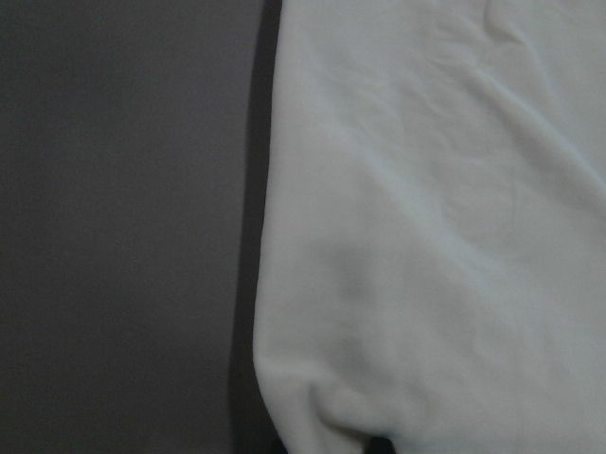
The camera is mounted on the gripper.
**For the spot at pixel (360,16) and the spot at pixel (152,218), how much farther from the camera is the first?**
2.9 centimetres

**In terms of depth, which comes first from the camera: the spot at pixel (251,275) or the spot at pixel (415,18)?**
the spot at pixel (251,275)

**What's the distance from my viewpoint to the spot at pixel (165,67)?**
16.3 centimetres

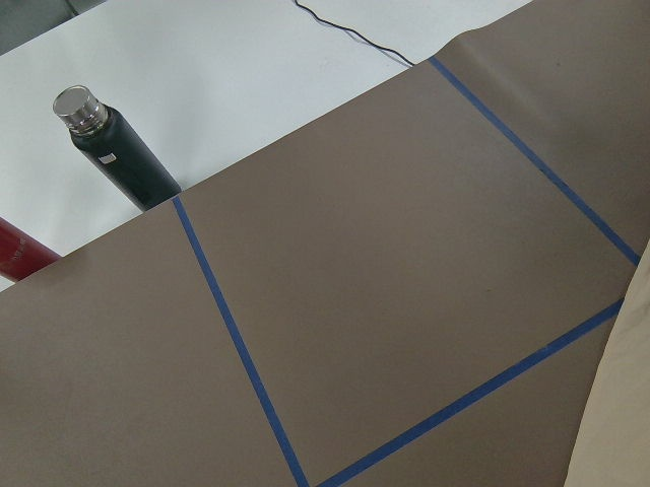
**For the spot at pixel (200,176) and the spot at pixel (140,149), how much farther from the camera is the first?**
11.8 centimetres

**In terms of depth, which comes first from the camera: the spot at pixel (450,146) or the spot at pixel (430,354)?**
the spot at pixel (430,354)

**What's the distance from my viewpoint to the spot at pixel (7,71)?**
99.8 centimetres

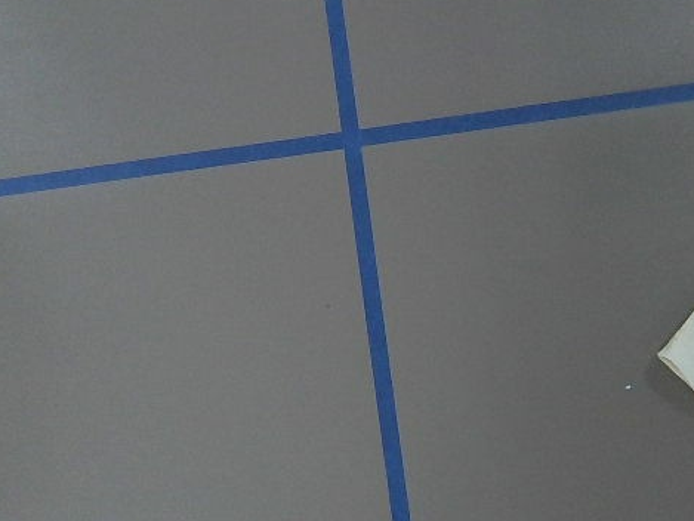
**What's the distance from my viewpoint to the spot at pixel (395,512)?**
37.4 centimetres

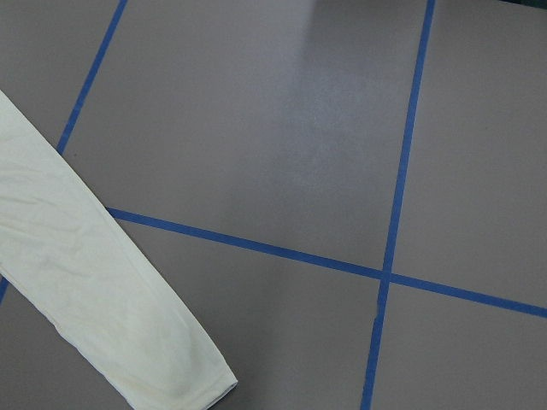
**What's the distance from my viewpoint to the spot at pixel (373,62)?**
50.4 centimetres

